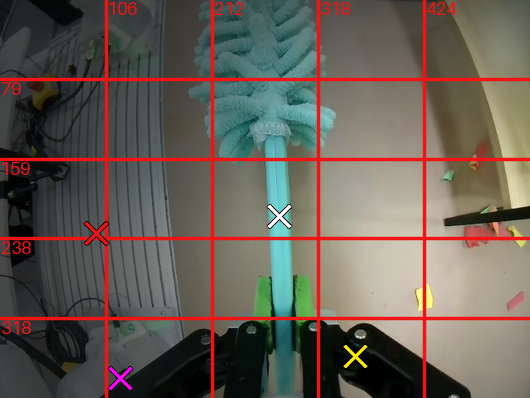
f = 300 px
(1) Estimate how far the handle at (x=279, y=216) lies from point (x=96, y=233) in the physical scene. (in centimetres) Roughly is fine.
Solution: 61 cm.
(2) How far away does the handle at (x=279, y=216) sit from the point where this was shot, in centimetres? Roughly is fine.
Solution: 13 cm.
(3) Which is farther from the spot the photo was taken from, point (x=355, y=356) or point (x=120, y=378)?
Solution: Point (x=120, y=378).
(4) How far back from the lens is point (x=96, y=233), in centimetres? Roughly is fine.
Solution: 60 cm.
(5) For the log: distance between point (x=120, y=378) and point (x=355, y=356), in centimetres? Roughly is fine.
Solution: 46 cm.
